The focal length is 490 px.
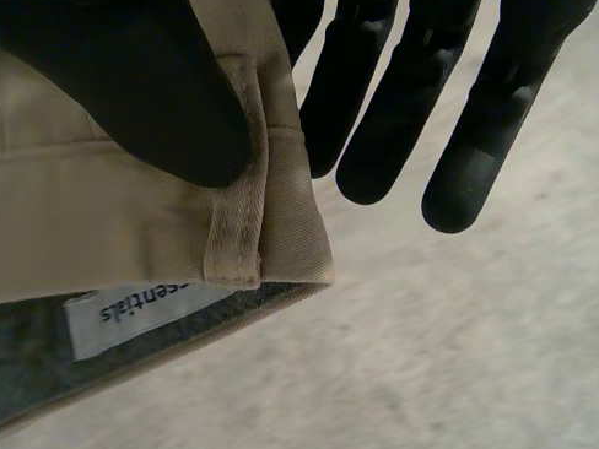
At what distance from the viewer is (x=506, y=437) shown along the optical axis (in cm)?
66.4

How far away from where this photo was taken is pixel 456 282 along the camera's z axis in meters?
0.73

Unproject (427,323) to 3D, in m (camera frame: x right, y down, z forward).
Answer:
(0.188, 0.145, 0.711)

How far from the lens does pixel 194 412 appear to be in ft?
2.22

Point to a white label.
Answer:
(140, 303)

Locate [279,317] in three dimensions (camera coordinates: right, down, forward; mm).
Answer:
(-30, 136, 716)

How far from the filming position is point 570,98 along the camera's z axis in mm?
827

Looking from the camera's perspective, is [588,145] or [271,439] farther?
[588,145]

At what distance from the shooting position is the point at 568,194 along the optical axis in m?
0.77

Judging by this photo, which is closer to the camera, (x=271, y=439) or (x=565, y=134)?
(x=271, y=439)

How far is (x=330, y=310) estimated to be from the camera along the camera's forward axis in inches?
28.27

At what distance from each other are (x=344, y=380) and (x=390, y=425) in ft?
0.28

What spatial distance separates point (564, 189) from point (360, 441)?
50.6 centimetres

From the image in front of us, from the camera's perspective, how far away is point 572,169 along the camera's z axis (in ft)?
2.58

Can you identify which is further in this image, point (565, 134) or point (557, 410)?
point (565, 134)

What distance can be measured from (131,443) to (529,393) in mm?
559

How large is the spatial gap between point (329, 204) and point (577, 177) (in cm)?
40.9

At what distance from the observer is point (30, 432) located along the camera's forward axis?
0.67 m
